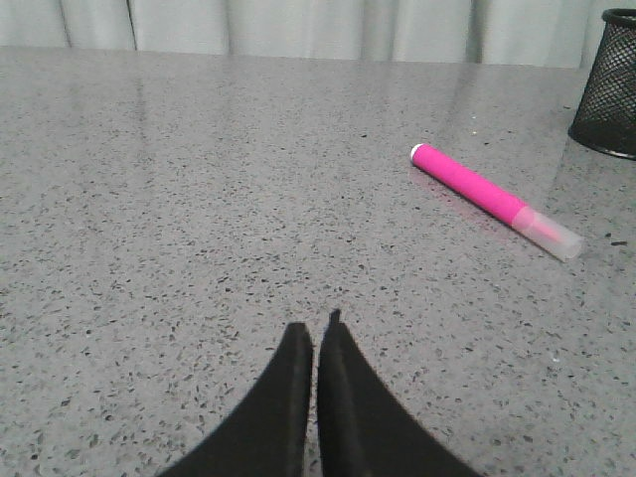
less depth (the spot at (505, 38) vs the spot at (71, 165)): The spot at (71, 165).
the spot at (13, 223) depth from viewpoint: 26 cm.
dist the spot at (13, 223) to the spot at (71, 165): 7 cm.
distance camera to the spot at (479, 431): 17 cm.
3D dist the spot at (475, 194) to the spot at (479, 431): 16 cm.
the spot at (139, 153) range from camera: 34 cm.
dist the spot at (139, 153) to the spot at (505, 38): 48 cm.
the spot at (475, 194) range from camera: 30 cm.
